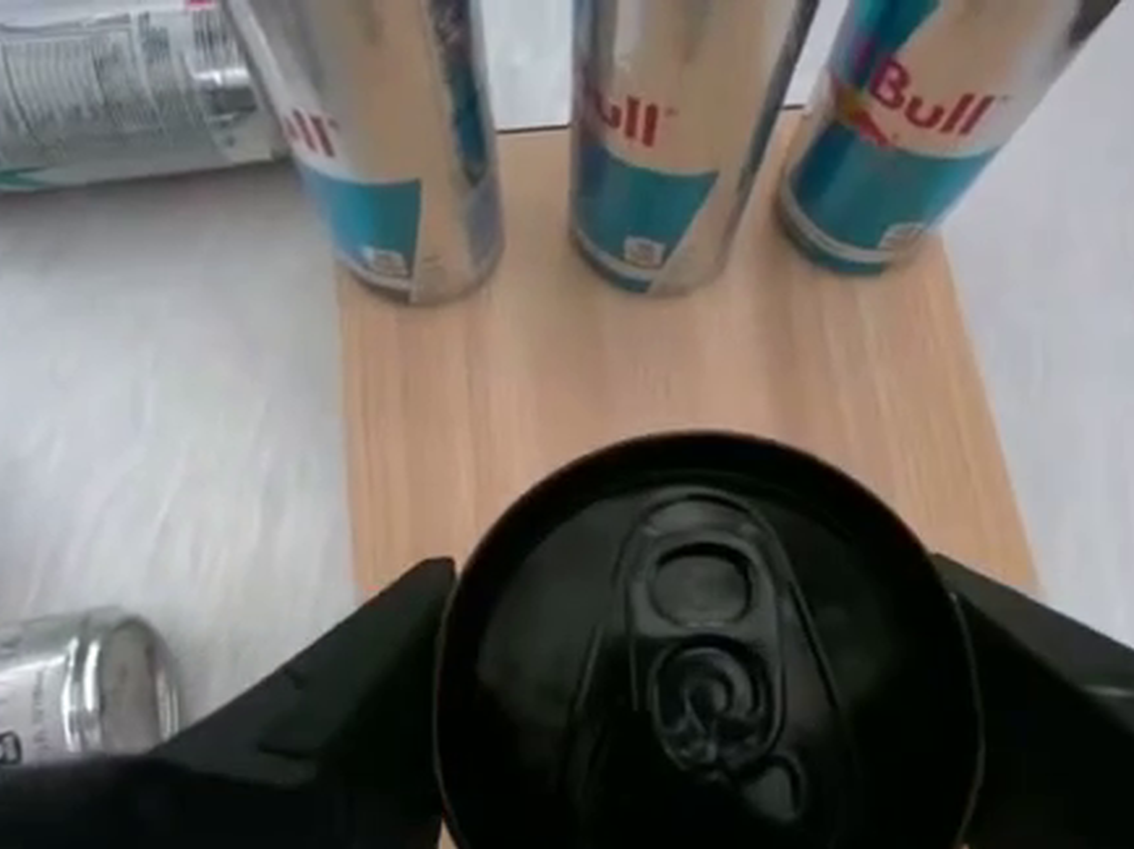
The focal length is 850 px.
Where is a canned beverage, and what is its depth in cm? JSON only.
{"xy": [374, 64], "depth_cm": 16.5}
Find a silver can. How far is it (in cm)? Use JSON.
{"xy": [43, 690], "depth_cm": 21.5}
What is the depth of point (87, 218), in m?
0.316
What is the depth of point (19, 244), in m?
0.311
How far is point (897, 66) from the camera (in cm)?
18.7
